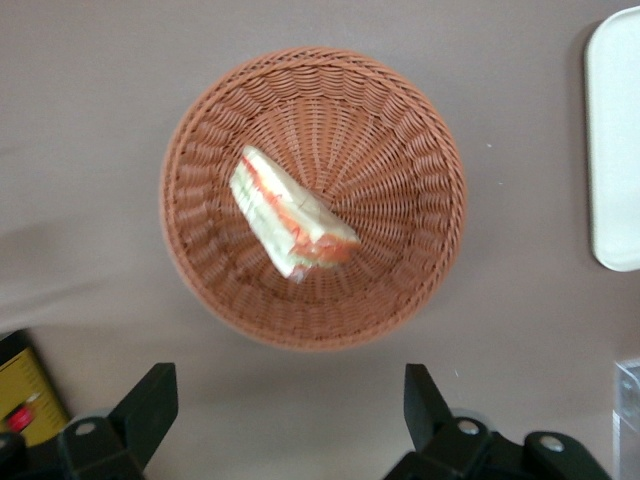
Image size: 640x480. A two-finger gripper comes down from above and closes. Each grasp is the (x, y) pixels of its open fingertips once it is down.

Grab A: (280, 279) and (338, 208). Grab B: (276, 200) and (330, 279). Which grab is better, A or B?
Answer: A

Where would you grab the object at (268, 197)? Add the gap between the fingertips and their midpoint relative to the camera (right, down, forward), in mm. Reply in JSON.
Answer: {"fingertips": [[263, 263], [347, 217]], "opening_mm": 82, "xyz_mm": [-16, -4, 330]}

